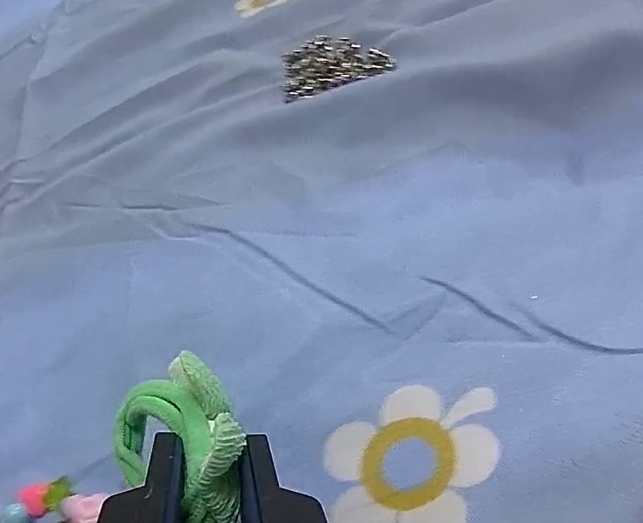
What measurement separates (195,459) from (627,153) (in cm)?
18.0

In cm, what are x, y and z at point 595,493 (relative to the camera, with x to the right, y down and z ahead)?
(6.7, 5.1, 10.5)

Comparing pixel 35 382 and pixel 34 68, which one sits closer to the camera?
pixel 35 382

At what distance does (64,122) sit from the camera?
304mm

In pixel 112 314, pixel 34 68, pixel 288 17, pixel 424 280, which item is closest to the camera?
pixel 424 280

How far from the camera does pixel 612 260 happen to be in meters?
0.152

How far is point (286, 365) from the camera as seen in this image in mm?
163

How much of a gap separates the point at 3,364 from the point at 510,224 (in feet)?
0.687

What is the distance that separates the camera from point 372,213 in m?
0.192

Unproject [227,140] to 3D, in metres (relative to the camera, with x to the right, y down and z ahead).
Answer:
(-0.043, -0.057, 0.244)

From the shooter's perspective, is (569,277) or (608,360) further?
(569,277)

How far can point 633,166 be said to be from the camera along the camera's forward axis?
172 millimetres

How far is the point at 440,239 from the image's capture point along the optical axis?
17.6 centimetres

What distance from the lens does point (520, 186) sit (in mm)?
181

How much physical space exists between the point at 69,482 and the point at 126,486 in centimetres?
2.5

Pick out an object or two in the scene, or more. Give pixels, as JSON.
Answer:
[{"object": "green hair tie", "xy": [185, 419]}]

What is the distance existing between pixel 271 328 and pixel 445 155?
0.093 metres

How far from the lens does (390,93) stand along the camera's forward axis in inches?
8.95
